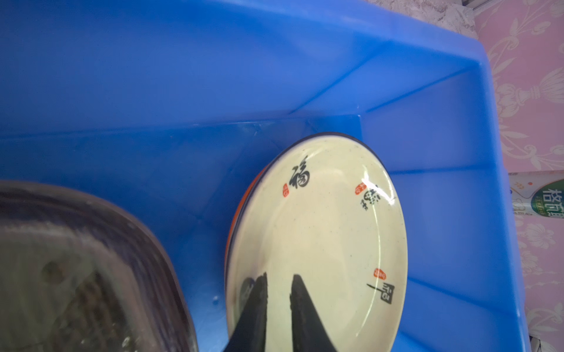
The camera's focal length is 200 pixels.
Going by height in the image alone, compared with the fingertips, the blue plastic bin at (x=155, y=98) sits higher.
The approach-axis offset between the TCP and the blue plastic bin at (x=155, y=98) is 1.2 inches.
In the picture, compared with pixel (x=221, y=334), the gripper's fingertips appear higher.
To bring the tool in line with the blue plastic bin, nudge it left.
